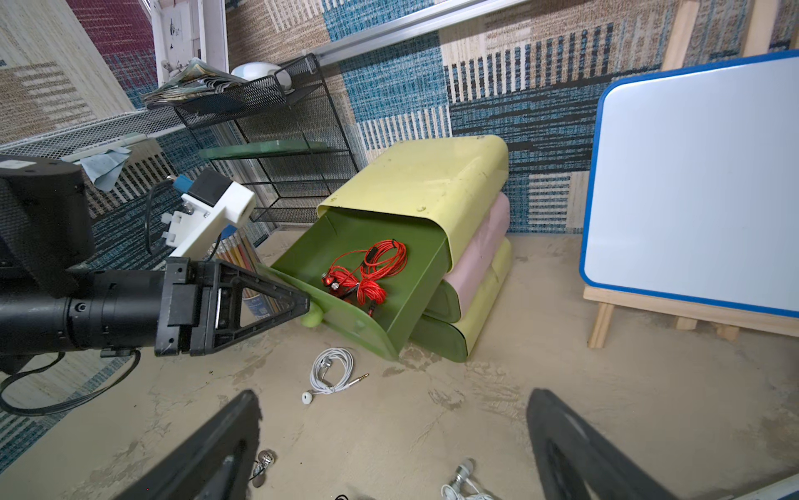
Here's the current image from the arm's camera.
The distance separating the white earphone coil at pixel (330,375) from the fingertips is 388 mm.
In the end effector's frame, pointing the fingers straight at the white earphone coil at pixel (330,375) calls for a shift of 104 mm left and 278 mm down.
